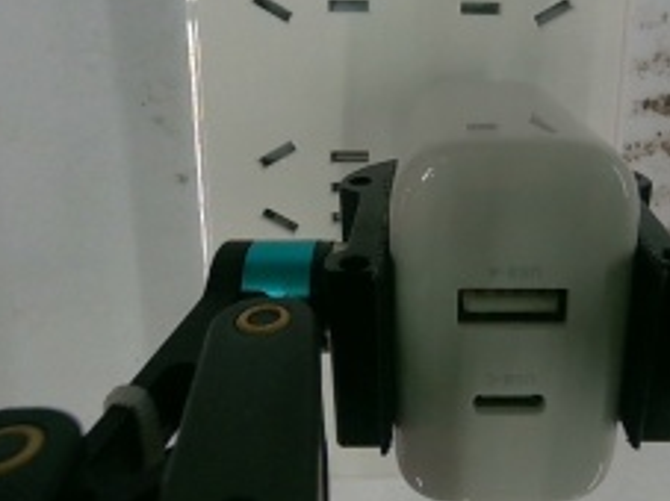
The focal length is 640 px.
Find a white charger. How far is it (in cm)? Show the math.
Position in the image: (515, 198)
Edges: (396, 293), (630, 293)
Size in the image = 630 − 396 = 234 px
Actual size ≈ 2.9 cm
Distance from the camera = focal length × actual size ÷ size in the image = 640 × 2.9 ÷ 234 = 7.9 cm
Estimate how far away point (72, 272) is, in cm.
16.0
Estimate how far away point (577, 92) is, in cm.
12.9
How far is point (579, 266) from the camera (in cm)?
7.9
